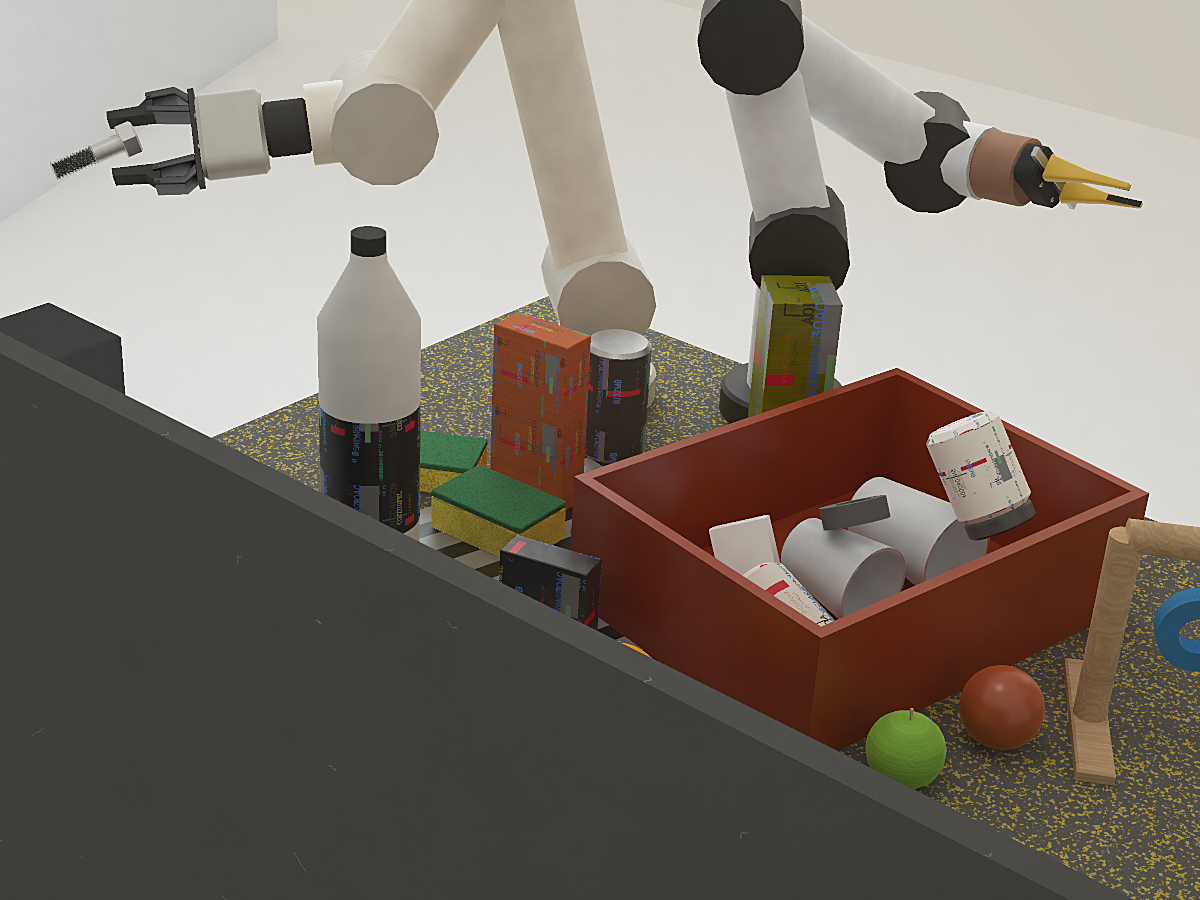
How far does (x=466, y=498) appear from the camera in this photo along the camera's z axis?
5.680 ft

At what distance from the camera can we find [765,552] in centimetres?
164.5

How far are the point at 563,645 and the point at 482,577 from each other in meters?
0.076

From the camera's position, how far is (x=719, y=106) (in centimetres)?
601.1

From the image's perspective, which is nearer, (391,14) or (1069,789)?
(1069,789)

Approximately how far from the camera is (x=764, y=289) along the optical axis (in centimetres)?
184.4

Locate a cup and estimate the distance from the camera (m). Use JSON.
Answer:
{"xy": [837, 564], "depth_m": 1.610}

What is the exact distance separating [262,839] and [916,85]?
5.427 metres

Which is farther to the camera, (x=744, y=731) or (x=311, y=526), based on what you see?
(x=311, y=526)

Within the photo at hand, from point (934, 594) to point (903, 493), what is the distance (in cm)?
22.5

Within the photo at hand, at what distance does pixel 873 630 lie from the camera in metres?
1.451

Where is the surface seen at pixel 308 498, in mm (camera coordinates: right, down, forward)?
(-173, 29, 1120)

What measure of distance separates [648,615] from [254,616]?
47.5cm

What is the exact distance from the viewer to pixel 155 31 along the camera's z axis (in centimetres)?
552.4

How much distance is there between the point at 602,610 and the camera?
1.633 meters

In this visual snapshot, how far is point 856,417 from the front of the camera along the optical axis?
5.950 ft

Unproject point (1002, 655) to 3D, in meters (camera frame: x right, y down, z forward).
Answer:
(0.339, 0.173, 1.590)
